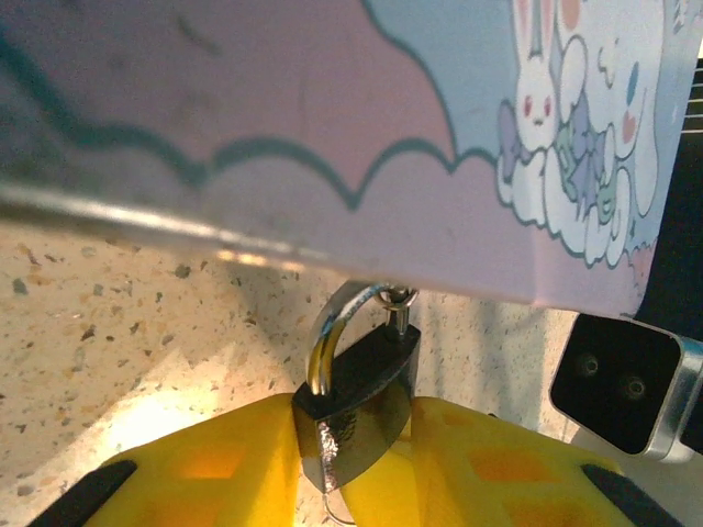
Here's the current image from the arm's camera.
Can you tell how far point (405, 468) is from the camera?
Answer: 10.6 cm
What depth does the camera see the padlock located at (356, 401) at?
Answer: 8.4 cm
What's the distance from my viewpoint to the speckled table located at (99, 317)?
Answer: 8.8 cm
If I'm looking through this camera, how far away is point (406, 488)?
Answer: 10.5 cm
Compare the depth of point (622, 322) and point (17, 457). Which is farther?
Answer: point (622, 322)
